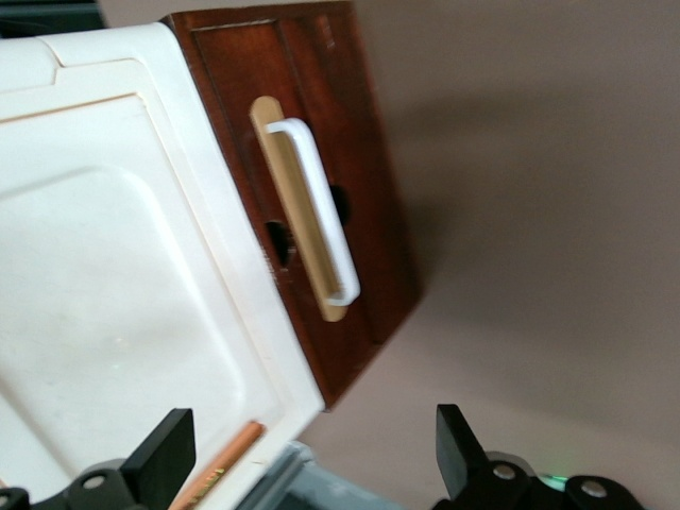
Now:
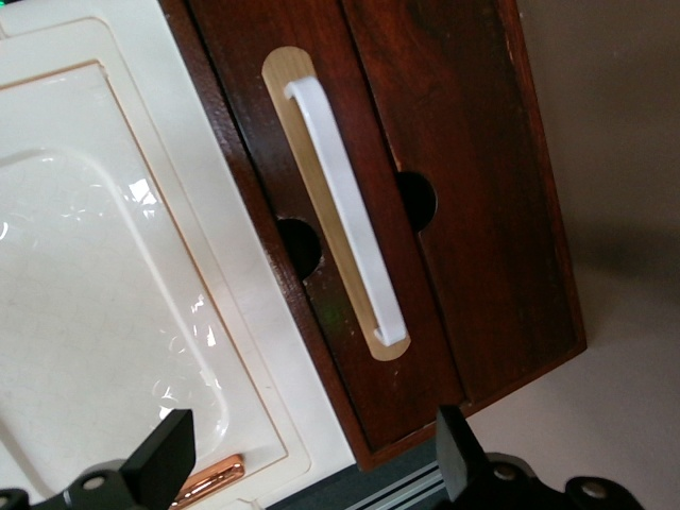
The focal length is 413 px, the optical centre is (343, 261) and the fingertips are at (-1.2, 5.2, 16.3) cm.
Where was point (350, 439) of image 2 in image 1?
[320, 388]
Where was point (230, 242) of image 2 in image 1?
[237, 242]
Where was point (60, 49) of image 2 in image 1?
[108, 81]
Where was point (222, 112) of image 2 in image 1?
[228, 141]
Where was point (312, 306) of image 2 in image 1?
[292, 287]
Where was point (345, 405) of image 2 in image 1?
[315, 361]
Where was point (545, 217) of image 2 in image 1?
[397, 213]
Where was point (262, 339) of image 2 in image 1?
[261, 319]
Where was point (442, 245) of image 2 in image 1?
[357, 234]
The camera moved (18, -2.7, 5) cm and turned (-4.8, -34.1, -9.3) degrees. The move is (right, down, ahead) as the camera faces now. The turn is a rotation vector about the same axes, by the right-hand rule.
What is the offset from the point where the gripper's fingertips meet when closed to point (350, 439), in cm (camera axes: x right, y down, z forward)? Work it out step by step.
Same point in image 1: (320, 388)
Lens distortion: small
Corrected for the turn = (320, 388) rotated by (4.8, 34.1, 9.3) degrees = (564, 382)
Shift in x = 564 - 350 = 214 px
Pixels from centre = 564 - 343 = 221 px
Depth = (focal length · move right - pixels from centre · move ahead) / shift = (413 · 18 - 221 · 5) / 214 = (7434 - 1105) / 214 = 6329 / 214 = 29.6 cm
Right of the camera = (x - centre x) · depth / focal length = (350 - 343) · 29.6 / 413 = 0.5 cm
Down from the camera = (y - centre y) · depth / focal length = (439 - 261) · 29.6 / 413 = 12.8 cm
From the fingertips = (right, down, depth) - fingertips = (0.5, 12.8, 29.6) - (-1.2, 5.2, 16.3) = (1.7, 7.6, 13.3) cm
Between the fingers? no
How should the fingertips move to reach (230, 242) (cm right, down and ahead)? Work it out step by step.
Same point in image 1: (237, 242)
Lens distortion: small
Corrected for the turn = (237, 242) rotated by (4.8, 34.1, 9.3) degrees = (498, 208)
Shift in x = 498 - 230 = 268 px
Pixels from centre = 498 - 343 = 155 px
Depth = (focal length · move right - pixels from centre · move ahead) / shift = (413 · 18 - 155 · 5) / 268 = (7434 - 775) / 268 = 6659 / 268 = 24.8 cm
Right of the camera = (x - centre x) · depth / focal length = (230 - 343) · 24.8 / 413 = -6.8 cm
Down from the camera = (y - centre y) · depth / focal length = (242 - 261) · 24.8 / 413 = -1.1 cm
From the fingertips = (right, down, depth) - fingertips = (-6.8, -1.1, 24.8) - (-1.2, 5.2, 16.3) = (-5.6, -6.3, 8.5) cm
Between the fingers? no
